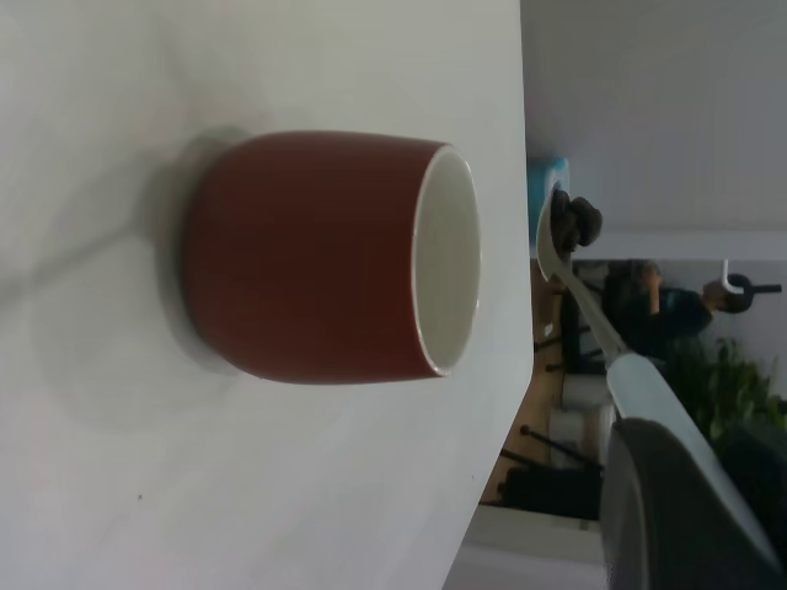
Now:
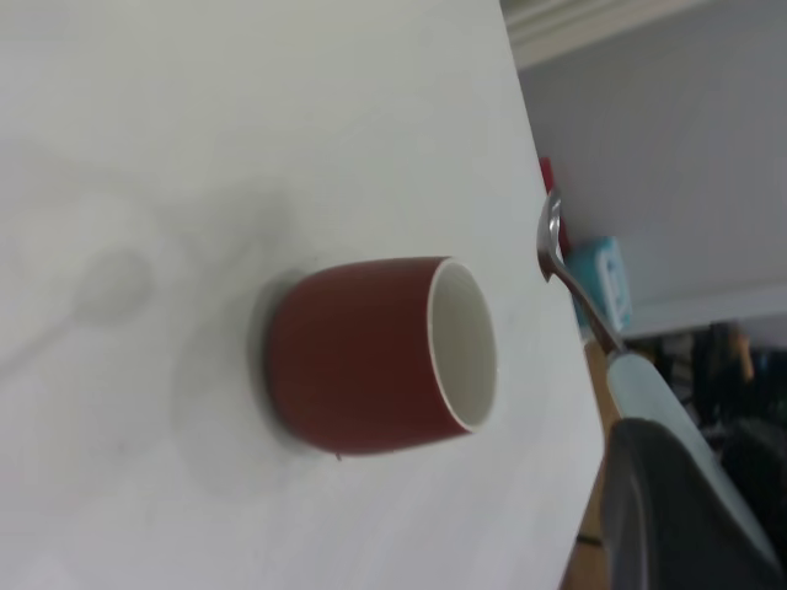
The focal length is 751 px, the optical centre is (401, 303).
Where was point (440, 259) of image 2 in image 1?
[437, 146]
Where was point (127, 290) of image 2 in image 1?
out of view
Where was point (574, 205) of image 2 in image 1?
[535, 115]
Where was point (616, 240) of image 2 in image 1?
[568, 160]
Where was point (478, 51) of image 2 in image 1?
out of view
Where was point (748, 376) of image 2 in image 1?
[653, 311]
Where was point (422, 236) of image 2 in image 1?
[393, 115]
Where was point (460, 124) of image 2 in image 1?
out of view
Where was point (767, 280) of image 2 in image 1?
[711, 225]
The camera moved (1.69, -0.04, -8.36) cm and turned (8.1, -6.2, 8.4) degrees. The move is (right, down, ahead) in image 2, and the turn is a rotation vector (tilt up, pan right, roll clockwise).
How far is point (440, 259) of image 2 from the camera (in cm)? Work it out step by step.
Same point in image 1: (437, 146)
Lens distortion: small
Without the rotation = (437, 146) rotated by (-8.1, 6.2, -8.4) degrees = (502, 244)
Disparity in x = 502 - 440 = 62 px
Pixels from centre = 502 - 401 = 101 px
Depth = (focal length * move right - pixels from centre * move ahead) / disparity = (751 * 1.69 - 101 * (-8.36)) / 62 = (1269.19 - (-844.36)) / 62 = 2113.55 / 62 = 34.1 cm
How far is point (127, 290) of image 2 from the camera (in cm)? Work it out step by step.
Same point in image 1: out of view, so can't triangulate
Depth ≈ 28.7 cm
